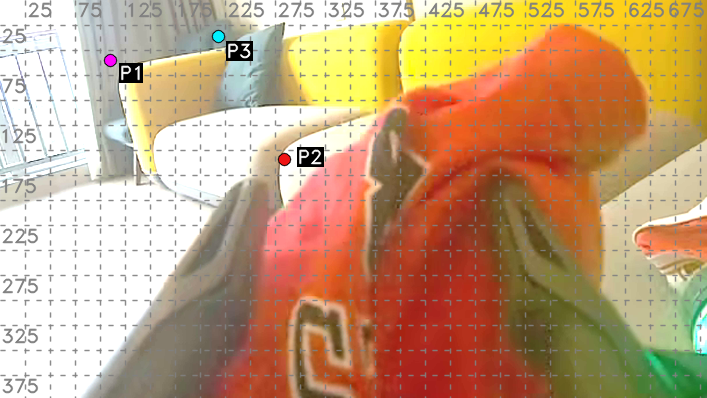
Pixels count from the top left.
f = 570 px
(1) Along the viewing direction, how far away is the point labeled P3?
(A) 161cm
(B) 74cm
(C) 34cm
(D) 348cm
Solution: D
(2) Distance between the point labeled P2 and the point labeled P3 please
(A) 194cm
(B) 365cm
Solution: A
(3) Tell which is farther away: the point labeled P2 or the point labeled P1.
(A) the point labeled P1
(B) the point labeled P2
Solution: A
